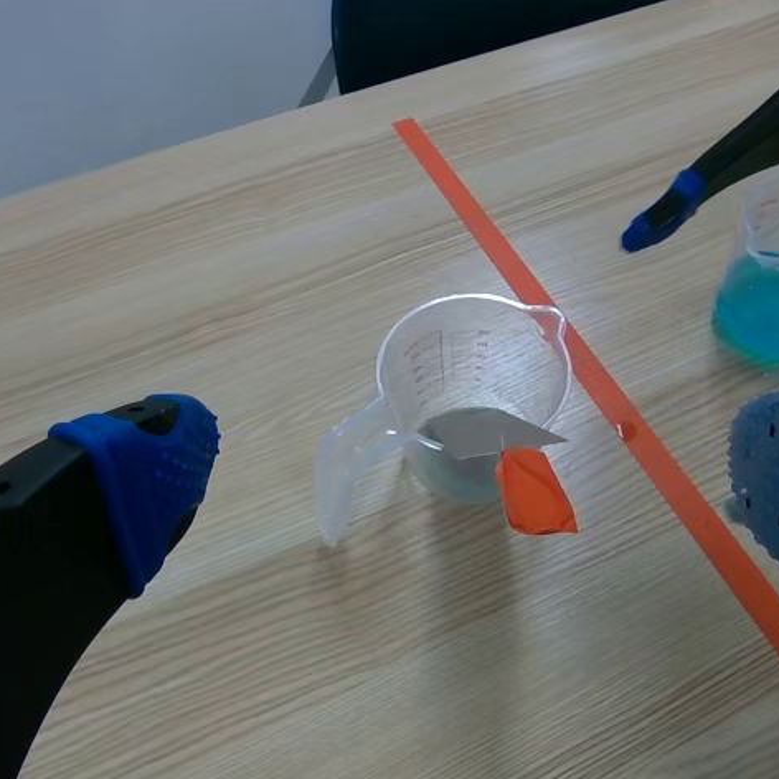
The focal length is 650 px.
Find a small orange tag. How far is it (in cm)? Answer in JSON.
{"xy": [533, 494], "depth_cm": 20.8}
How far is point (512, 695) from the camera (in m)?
0.31
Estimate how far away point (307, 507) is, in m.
0.37
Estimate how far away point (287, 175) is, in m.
0.53
